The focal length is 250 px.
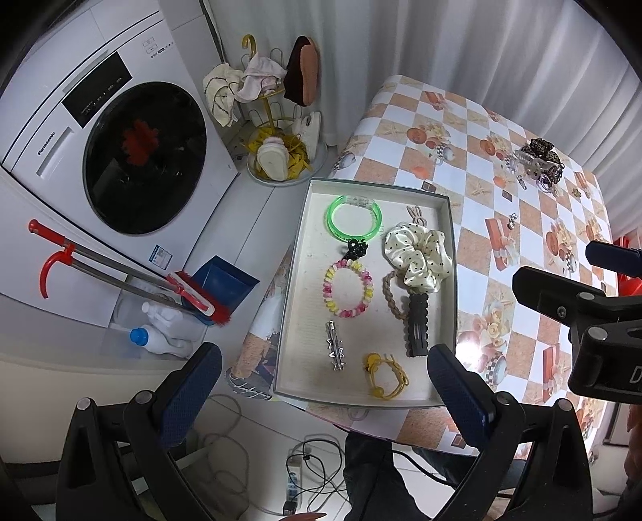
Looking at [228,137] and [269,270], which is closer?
[269,270]

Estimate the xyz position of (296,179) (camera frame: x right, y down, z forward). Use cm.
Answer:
(-12.4, -43.0, 106.6)

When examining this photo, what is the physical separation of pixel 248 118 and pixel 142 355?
1.320m

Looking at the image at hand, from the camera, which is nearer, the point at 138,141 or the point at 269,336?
the point at 269,336

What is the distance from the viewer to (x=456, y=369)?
84mm

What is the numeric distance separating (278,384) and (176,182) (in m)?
0.784

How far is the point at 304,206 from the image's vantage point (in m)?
0.331

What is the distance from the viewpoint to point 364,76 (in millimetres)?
693

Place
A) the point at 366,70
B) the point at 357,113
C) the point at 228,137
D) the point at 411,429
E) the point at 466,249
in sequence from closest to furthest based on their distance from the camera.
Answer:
the point at 411,429 < the point at 466,249 < the point at 366,70 < the point at 357,113 < the point at 228,137

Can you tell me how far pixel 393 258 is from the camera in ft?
1.044

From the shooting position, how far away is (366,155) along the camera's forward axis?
1.298 feet

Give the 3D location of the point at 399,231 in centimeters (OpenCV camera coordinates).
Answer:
(10.1, -5.6, 31.6)

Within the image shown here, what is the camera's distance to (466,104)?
0.463 m

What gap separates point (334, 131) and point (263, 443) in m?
1.320

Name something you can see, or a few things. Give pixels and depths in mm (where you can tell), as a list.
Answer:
- silver clip [335, 347]: 294 mm
- cream dotted scrunchie [419, 253]: 297 mm
- yellow hair tie [385, 377]
- black scalloped clip [417, 325]: 293 mm
- green bangle [355, 219]
- pastel bead bracelet [347, 289]

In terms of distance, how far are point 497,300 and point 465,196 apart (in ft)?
0.609

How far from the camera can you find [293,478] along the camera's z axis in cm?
66.3

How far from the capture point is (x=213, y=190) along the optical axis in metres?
0.947
